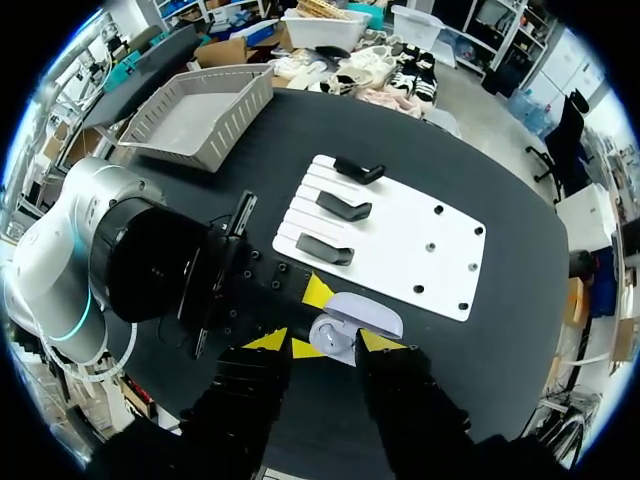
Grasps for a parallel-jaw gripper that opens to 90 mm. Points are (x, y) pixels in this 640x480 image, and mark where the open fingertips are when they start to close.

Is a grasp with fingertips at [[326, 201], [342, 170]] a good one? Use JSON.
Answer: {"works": false, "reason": "finger_hits_object"}

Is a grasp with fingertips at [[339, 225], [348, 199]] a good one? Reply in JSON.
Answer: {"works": true}

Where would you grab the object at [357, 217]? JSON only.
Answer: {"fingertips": [[336, 225], [347, 197]]}

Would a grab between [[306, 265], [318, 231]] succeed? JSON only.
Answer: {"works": true}

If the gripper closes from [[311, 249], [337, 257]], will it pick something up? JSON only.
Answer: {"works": false, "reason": "too_narrow"}

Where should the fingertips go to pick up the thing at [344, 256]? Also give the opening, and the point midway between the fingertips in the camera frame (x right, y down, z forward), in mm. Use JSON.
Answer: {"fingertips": [[318, 268], [330, 238]], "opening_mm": 42, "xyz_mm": [0, 3, 263]}

